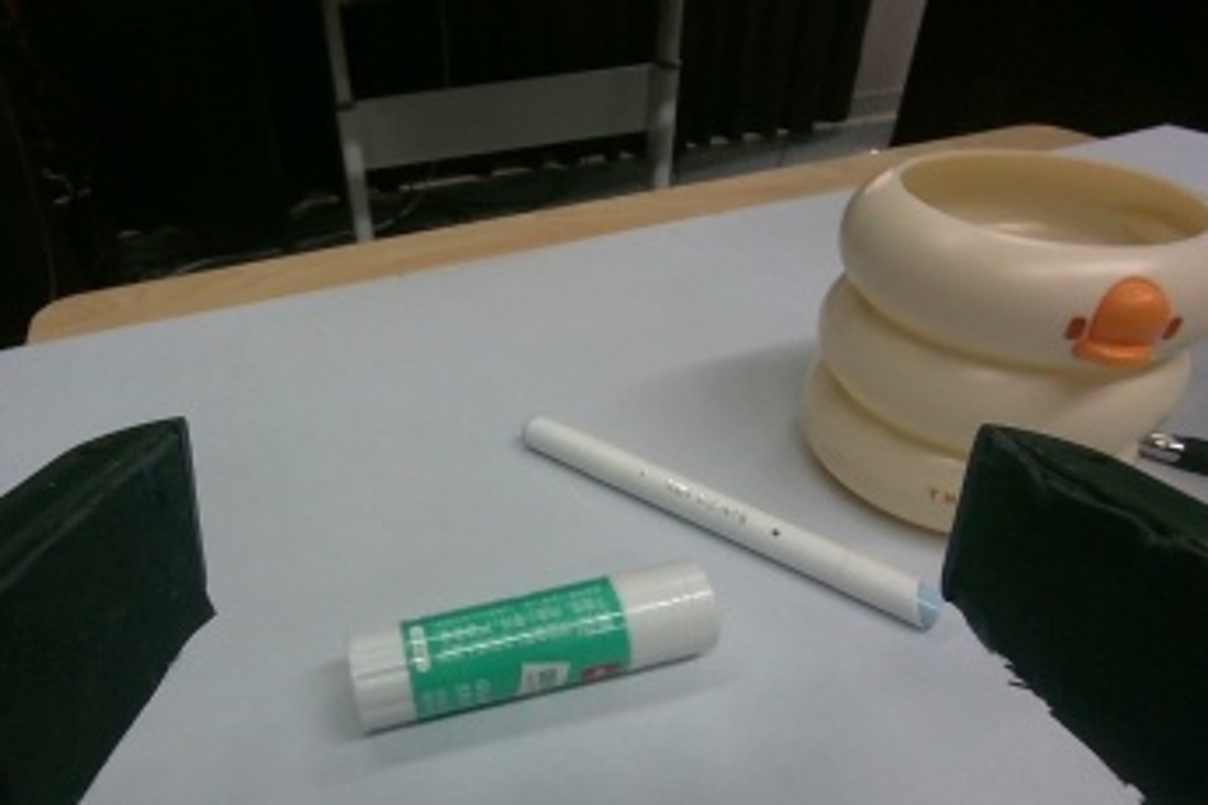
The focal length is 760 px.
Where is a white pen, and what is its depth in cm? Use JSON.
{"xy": [884, 586], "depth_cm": 21.8}
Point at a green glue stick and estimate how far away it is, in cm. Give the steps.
Position in the image: (470, 656)
Edge pixels: (356, 683), (715, 603)
Size in the image = √((715 - 356)² + (683 - 603)²) = 368 px
Actual size ≈ 9.5 cm
Depth = focal length · actual size / size in the image = 760 · 9.5 / 368 = 19.6 cm
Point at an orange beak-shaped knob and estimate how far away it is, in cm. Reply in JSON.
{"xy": [1132, 323], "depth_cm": 18.3}
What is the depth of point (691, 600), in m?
0.201
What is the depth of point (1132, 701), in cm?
6.7
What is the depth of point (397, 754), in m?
0.193
